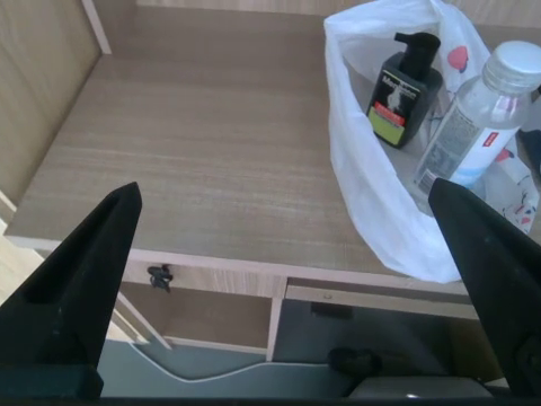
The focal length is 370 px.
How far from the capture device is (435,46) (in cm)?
40.0

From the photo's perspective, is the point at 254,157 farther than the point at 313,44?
No

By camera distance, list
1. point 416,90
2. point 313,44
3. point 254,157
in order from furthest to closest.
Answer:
point 313,44 > point 254,157 > point 416,90

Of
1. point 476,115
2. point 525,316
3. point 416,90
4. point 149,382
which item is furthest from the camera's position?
point 149,382

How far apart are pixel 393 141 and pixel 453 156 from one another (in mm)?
142

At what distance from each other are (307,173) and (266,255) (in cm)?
12.6

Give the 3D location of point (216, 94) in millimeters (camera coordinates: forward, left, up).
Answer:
(542, 78, 157)

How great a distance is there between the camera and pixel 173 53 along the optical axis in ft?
1.941

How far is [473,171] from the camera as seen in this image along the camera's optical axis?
0.356 m

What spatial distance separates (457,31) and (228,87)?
299 mm

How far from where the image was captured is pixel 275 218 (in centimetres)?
42.7

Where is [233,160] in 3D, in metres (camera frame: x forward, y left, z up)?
(0.472, 0.047, 0.053)

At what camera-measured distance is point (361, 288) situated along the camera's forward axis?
48.2 centimetres

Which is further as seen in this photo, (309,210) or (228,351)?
(228,351)

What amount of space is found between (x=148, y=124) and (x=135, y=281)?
0.219 meters

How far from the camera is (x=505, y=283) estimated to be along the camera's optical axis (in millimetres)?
94

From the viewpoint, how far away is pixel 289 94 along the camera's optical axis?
549 millimetres

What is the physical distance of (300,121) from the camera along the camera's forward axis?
51.8 cm

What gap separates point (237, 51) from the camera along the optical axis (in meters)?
0.601

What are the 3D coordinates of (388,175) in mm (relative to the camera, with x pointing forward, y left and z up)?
(335, -103, 24)

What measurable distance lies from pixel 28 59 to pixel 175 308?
68.7 cm

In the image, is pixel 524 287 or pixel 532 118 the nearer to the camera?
pixel 524 287
